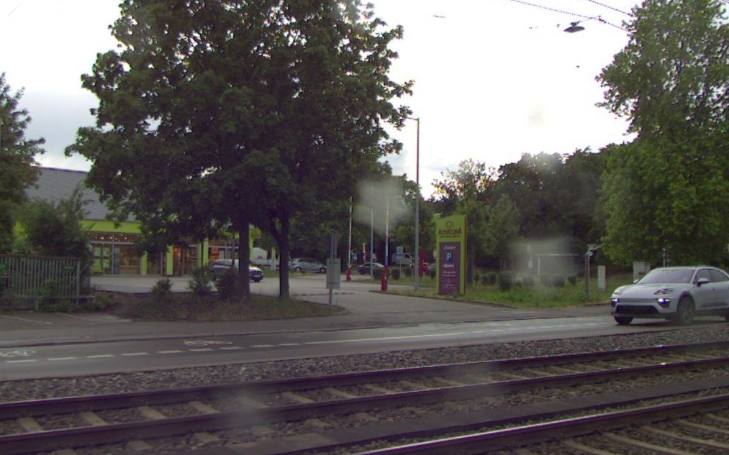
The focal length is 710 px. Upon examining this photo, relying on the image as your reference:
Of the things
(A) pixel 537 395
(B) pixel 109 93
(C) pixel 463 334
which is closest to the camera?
(A) pixel 537 395

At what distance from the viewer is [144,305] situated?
23.8 meters

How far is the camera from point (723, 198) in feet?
131

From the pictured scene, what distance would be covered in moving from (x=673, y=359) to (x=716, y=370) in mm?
863

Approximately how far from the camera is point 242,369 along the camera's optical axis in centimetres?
953

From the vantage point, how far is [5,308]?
2090 cm

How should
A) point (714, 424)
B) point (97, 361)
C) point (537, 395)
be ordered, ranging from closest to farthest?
point (714, 424) < point (537, 395) < point (97, 361)

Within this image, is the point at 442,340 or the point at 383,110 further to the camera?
the point at 383,110

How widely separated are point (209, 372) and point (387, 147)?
16.6 metres

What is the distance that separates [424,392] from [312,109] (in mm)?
12584

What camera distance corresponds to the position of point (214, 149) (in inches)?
851

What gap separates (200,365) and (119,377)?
1.21 m

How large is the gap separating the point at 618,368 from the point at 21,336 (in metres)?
11.6

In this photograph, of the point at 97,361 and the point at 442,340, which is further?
the point at 442,340

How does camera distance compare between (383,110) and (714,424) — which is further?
(383,110)

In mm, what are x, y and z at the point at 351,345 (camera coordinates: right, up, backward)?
(-274, -2127, -13318)

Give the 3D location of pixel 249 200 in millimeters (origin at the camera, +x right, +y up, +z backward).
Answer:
(-3815, 832, -22923)

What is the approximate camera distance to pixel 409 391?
8.35 metres

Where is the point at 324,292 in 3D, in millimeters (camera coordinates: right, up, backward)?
(-1700, -2577, -29261)

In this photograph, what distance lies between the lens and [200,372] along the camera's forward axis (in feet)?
30.0

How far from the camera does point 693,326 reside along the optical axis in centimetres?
1749

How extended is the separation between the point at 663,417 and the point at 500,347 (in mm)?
4801

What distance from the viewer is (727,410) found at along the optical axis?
8655mm
